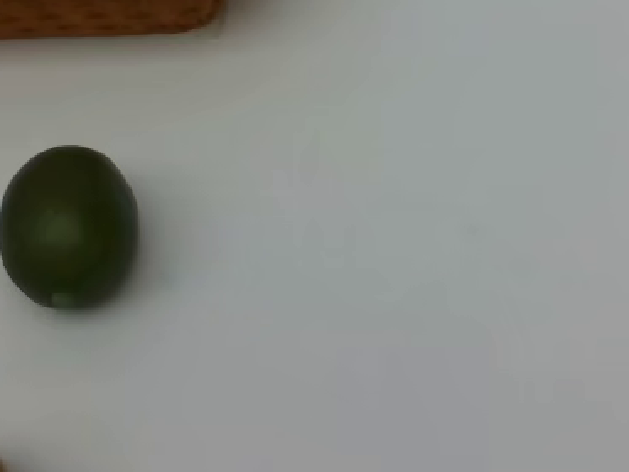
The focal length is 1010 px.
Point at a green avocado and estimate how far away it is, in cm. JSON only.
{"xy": [68, 225], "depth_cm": 40.9}
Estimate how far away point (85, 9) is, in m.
0.526
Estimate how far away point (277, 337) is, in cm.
41.9
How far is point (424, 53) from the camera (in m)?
0.524
